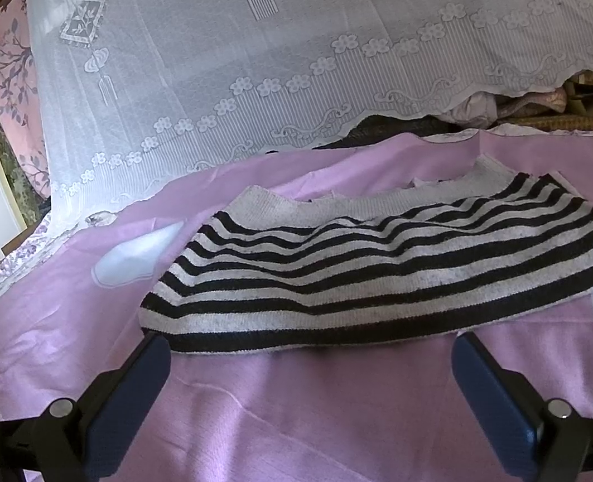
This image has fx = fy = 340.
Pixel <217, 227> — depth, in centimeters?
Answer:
About 35.4 cm.
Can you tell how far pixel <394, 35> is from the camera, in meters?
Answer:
Depth: 0.534 m.
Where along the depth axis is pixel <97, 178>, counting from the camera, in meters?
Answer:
Looks like 0.774 m.
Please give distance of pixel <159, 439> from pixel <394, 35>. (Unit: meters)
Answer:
approx 0.665 m
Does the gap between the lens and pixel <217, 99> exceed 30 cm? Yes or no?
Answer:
yes
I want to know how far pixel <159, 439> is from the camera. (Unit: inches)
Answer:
I'd say 6.7 in.
